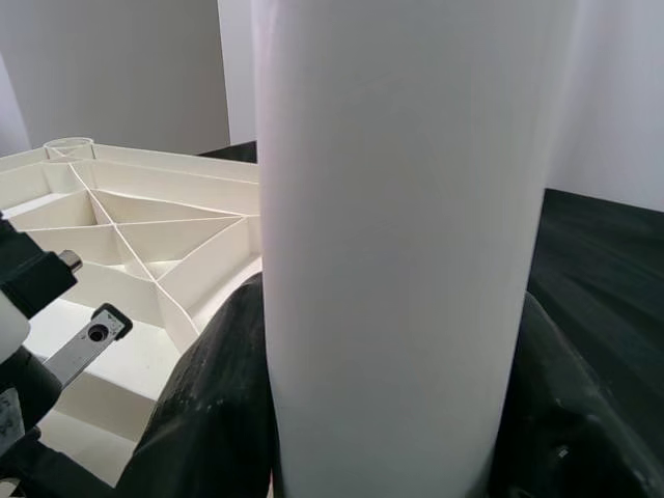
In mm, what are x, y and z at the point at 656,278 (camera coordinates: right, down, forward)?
(298, 33, 380)

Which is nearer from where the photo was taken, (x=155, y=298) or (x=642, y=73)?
(x=155, y=298)

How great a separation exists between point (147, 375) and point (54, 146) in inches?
13.44

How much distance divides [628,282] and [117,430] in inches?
15.98

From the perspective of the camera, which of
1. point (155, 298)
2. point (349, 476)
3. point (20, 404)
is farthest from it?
point (155, 298)

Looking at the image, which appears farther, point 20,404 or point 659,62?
point 659,62

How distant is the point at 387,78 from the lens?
0.166 feet

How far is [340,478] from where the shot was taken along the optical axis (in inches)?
2.25

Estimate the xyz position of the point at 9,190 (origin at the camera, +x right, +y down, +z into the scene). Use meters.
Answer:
(-0.317, -0.051, 0.409)

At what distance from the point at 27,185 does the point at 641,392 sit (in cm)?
54.5

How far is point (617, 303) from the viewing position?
0.337 metres

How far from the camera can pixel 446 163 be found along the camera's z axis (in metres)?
0.053

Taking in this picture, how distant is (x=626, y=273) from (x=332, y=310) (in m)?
0.431

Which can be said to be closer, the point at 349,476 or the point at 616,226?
the point at 349,476

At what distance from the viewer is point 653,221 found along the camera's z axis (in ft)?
1.371

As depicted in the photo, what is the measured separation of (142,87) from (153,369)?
76.5 cm

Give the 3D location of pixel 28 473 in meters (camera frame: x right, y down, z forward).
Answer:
(-0.094, 0.072, 0.130)

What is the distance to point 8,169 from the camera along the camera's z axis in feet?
1.384

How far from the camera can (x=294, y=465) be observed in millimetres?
60

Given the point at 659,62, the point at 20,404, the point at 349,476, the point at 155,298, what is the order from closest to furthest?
the point at 349,476 < the point at 20,404 < the point at 155,298 < the point at 659,62

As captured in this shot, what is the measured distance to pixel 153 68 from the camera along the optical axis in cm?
81.9

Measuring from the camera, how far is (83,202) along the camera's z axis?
15.29 inches

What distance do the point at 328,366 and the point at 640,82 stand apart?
47.5 cm
